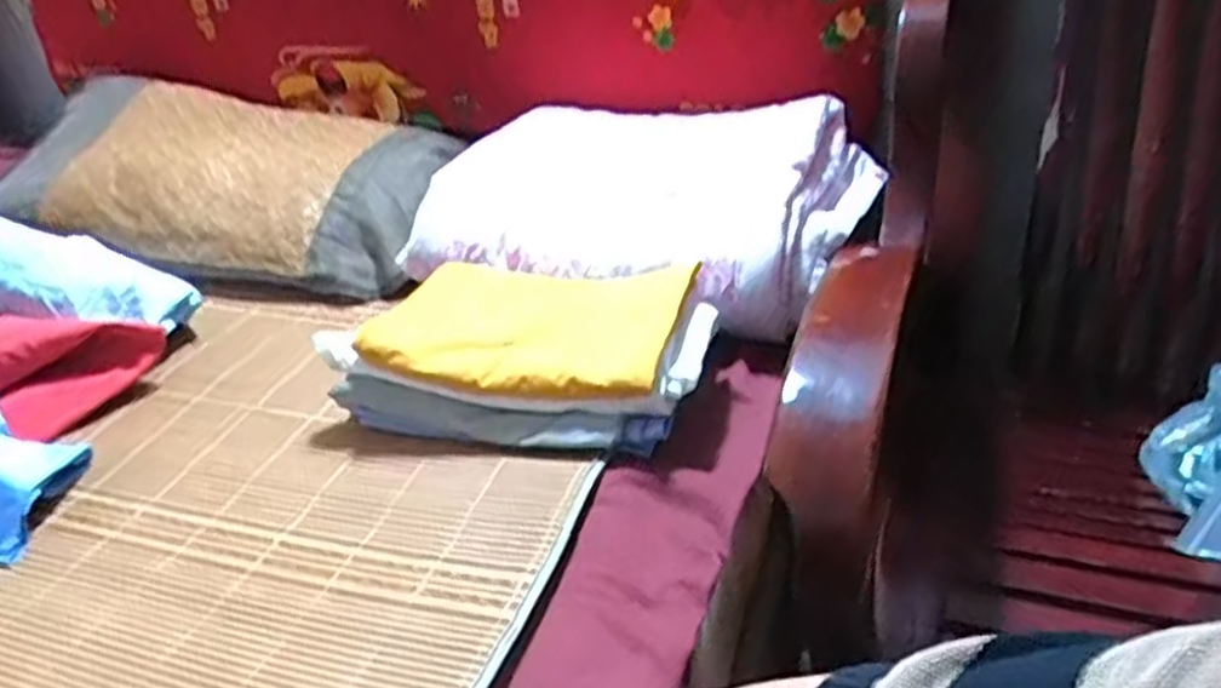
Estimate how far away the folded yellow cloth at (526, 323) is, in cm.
83.0
